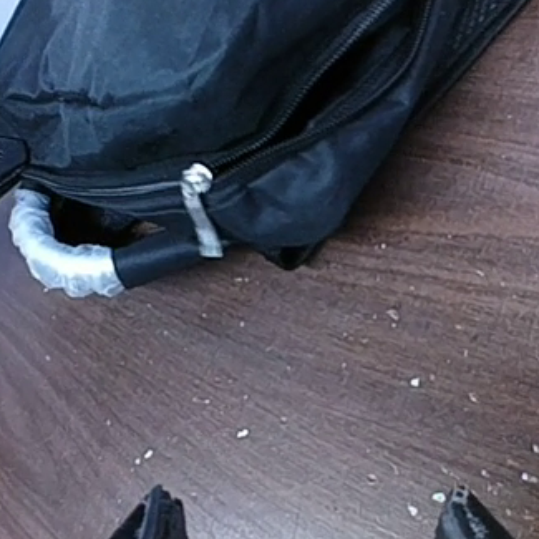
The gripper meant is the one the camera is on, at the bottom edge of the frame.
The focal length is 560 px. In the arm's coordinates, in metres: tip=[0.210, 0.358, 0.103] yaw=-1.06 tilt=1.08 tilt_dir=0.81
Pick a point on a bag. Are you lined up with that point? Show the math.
Bag: pixel (229, 38)
Spot straight below the gripper: (446, 524)
Offset right in the picture ≈ -0.021 m
Offset up in the picture ≈ 0.138 m
Picture right, in the arm's axes = (cos(yaw), sin(yaw)) = (cos(-1.06), sin(-1.06)) = (0.489, -0.872)
Picture up, in the arm's axes = (-sin(yaw), cos(yaw)) = (0.872, 0.489)
Move = offset right × picture right + offset up × picture up = -0.021 × (0.489, -0.872) + 0.138 × (0.872, 0.489) = (0.110, 0.086) m
New position = tip + move = (0.210, 0.358) + (0.110, 0.086) = (0.320, 0.444) m
Length of the move = √(0.110² + 0.086²) = 0.140 m
Lined up (within 0.02 m)? 0.140 ≥ 0.02, so no
